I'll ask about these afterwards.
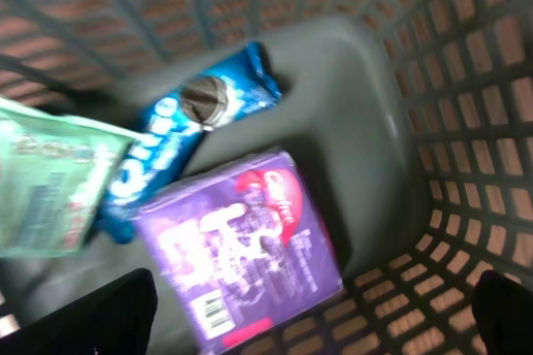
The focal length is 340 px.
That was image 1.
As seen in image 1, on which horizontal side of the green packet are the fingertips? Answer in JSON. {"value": "right"}
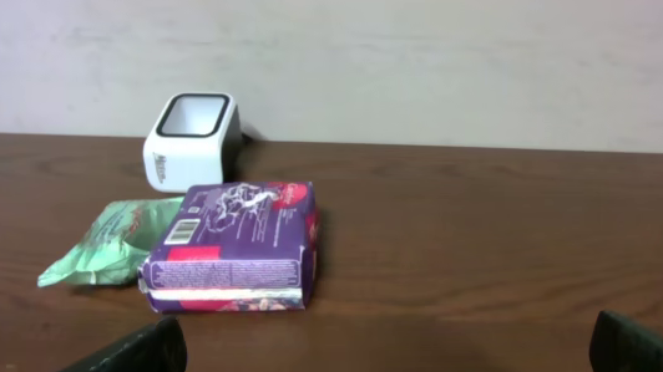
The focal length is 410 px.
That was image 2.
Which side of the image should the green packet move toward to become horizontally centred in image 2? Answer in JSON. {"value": "right"}
